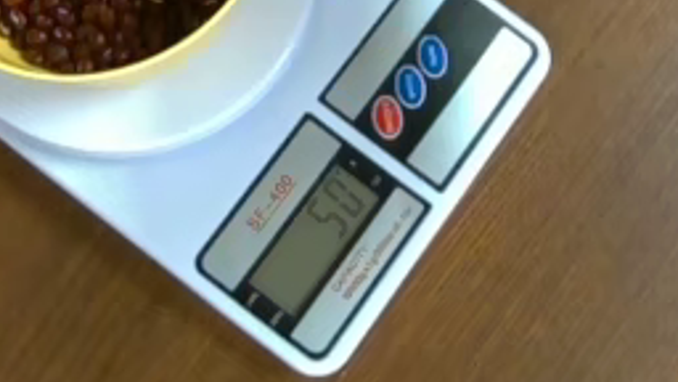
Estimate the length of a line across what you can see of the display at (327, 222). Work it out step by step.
Physical size ≈ 5.2 cm
Edge pixels: (270, 301), (358, 180)
Size in the image = √((358 - 270)² + (301 - 180)²) = 150 px
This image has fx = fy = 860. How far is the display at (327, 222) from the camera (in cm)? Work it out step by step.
Distance from the camera = focal length · physical size / size in the image = 860 · 5.2 / 150 = 29.8 cm
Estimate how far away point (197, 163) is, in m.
0.31
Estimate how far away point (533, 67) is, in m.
0.32
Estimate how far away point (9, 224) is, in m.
0.33
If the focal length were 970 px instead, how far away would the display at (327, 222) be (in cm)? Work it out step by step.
Distance from the camera = focal length · physical size / size in the image = 970 · 5.2 / 150 = 33.6 cm
